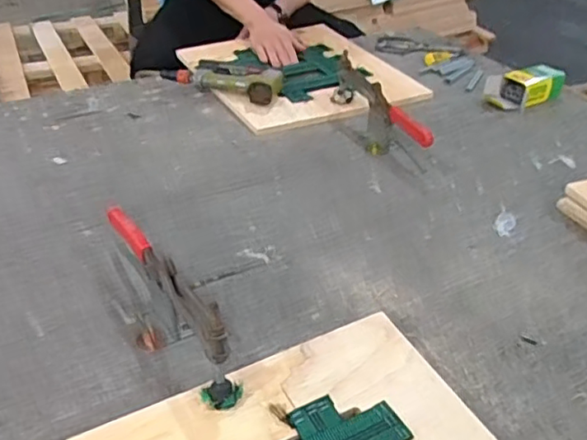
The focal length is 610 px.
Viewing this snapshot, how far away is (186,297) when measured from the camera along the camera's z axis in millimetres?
636

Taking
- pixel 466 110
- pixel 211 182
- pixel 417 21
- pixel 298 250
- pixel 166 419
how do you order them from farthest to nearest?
pixel 417 21 → pixel 466 110 → pixel 211 182 → pixel 298 250 → pixel 166 419

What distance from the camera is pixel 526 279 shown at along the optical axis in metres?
0.794

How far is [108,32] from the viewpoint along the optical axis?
2677 mm

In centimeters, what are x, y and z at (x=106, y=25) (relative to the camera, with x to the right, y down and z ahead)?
(-83.2, -86.9, 271.3)

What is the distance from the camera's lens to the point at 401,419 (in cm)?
59.9

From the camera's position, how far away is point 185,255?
0.815 metres

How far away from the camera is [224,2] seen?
1427 mm

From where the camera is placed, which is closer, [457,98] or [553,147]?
[553,147]

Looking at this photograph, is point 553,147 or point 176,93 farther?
point 176,93

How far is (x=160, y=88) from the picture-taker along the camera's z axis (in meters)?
1.264

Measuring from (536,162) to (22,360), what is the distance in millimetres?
848

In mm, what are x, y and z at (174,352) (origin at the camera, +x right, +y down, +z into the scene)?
(-132, 147, 674)

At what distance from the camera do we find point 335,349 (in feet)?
2.192

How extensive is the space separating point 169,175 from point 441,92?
0.620 meters

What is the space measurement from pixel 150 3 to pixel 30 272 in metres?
1.298

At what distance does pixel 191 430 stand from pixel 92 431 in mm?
93

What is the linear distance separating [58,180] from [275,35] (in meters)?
0.650

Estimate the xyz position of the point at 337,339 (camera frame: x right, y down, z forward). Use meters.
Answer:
(0.049, 0.133, 0.679)

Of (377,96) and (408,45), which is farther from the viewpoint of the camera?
(408,45)

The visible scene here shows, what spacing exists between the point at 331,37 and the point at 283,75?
0.287 m

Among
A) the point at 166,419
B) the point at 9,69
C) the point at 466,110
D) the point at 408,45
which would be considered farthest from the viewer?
the point at 9,69

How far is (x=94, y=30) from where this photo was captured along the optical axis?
266.5cm
